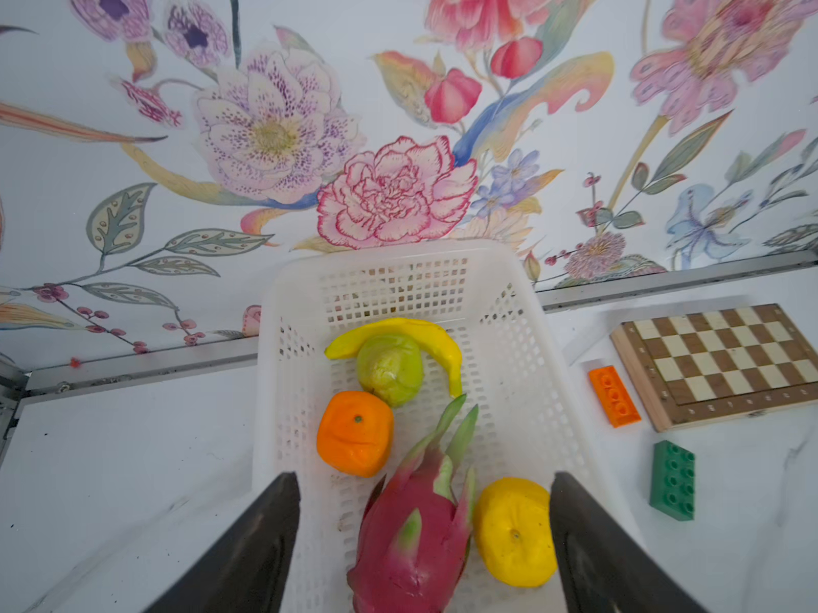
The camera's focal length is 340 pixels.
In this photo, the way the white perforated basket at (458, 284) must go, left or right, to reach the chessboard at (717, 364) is right.
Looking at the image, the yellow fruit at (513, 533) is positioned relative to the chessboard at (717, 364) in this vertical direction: down.
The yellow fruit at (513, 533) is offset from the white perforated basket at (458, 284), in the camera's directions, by 29mm right, 187mm down and 141mm back.
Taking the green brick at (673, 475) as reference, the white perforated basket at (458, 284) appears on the left side in the photo.
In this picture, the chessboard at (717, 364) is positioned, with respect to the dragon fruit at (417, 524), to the right.
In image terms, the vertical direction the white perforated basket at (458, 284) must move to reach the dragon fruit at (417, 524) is down.
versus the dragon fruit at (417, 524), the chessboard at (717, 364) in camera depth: farther
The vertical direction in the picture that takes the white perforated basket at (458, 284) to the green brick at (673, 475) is down.
